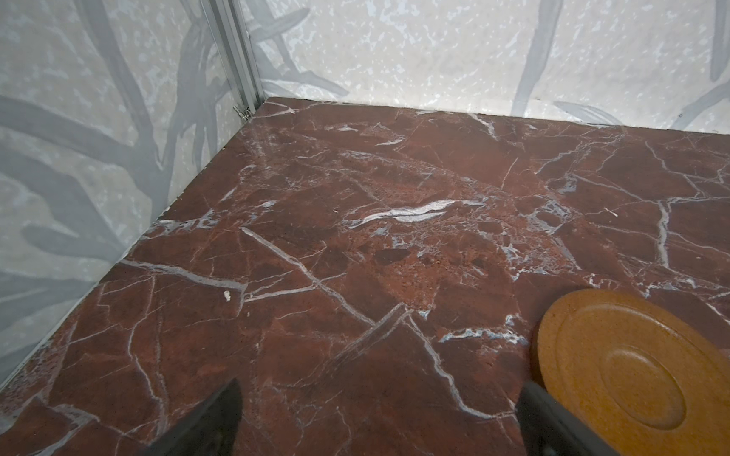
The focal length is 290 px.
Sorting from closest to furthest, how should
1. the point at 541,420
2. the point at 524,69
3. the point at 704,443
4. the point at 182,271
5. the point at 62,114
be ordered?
1. the point at 541,420
2. the point at 704,443
3. the point at 182,271
4. the point at 62,114
5. the point at 524,69

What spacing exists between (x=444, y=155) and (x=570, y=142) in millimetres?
150

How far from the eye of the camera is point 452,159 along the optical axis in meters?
0.30

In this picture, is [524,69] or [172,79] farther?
[524,69]

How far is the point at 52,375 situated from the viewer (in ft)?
0.58

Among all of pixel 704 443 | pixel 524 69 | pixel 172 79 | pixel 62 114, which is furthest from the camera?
pixel 524 69

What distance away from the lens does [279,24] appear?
15.46 inches

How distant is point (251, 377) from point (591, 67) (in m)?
0.47

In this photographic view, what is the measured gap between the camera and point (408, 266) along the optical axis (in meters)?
0.22

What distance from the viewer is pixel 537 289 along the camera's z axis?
0.650 ft

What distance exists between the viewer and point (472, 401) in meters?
0.15

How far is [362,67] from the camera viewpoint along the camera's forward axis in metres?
0.41

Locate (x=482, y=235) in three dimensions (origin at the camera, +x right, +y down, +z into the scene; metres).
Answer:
(0.099, 0.006, 0.234)

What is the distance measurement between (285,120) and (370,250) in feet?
0.75

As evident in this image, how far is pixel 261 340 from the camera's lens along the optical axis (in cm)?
18.4

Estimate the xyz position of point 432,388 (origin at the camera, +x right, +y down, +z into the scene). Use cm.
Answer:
(3.9, 8.6, 16.0)

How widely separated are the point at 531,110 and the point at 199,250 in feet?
1.41

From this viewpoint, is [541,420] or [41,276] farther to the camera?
[41,276]

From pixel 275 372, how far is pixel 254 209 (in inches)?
5.60

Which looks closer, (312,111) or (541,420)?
(541,420)

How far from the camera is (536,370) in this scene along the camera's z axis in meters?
0.16

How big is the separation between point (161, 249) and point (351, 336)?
171 mm

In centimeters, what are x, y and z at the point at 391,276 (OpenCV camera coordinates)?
(2.1, 3.4, 21.2)
